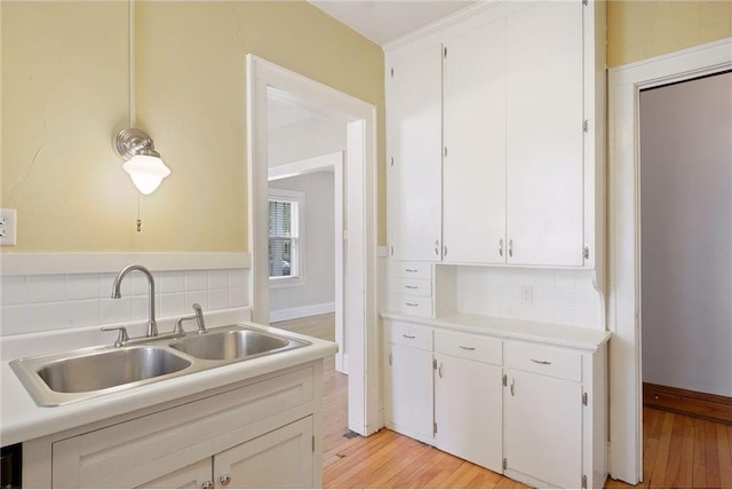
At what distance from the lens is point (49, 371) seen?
4.13 ft

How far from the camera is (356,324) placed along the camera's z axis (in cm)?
273

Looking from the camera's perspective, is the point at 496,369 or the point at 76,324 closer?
the point at 76,324

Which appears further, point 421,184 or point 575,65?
point 421,184

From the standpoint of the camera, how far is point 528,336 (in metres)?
2.09

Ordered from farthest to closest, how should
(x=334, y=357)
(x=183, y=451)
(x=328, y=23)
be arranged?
1. (x=334, y=357)
2. (x=328, y=23)
3. (x=183, y=451)

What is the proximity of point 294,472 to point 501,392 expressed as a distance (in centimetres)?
128

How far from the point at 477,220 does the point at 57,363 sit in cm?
208

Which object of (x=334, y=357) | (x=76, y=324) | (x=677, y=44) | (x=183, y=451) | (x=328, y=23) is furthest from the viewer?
(x=334, y=357)

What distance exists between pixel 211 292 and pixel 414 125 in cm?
169

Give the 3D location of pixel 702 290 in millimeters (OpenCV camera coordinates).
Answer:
(2646, 355, 3086)

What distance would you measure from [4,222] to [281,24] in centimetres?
160

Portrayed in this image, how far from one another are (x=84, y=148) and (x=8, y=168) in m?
0.24

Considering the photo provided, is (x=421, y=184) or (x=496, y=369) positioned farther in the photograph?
(x=421, y=184)

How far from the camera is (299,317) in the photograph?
261 inches

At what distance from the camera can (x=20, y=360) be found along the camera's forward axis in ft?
4.18

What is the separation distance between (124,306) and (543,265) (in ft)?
6.59

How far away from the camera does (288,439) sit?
138cm

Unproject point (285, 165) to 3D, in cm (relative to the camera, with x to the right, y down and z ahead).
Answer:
(-86, -85, 420)

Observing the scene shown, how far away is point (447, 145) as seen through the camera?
2.51m

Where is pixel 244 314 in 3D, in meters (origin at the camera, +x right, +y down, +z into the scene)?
(-0.60, 0.34, 1.93)

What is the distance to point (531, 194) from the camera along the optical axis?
7.15ft

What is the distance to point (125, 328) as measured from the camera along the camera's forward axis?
1.49 meters
